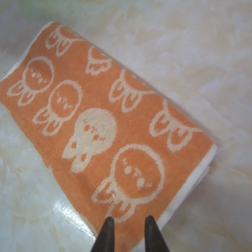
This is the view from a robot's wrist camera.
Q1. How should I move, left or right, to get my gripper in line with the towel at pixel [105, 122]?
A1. left

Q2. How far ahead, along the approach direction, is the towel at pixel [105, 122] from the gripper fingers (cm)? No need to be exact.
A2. 9

